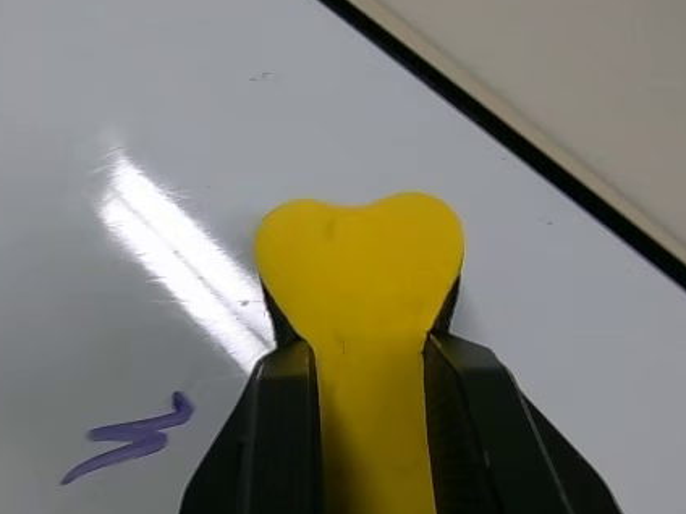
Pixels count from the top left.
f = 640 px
Query: I'm trying to figure out if the point at <220, 506> or the point at <337, 488> is closer to the camera. Which?
Result: The point at <220, 506>
Query: I'm trying to figure out if the point at <533, 461> or the point at <122, 248> is closer to the camera. Which?
Result: The point at <533, 461>
Query: distance camera the point at <227, 73>
Roughly is fine.
Result: Approx. 15 cm
